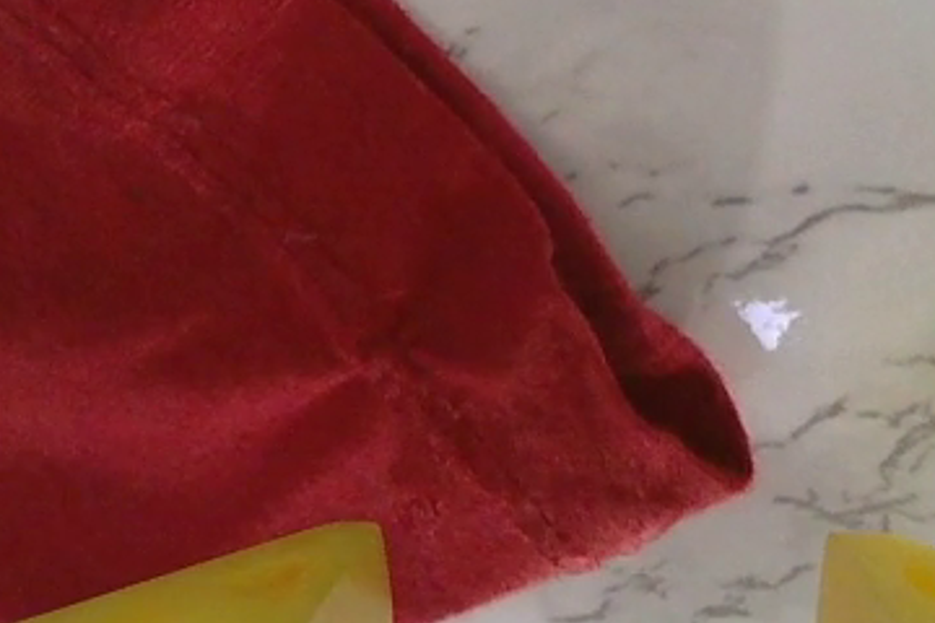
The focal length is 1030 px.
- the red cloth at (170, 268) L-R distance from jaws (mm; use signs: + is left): 47
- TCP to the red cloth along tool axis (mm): 25
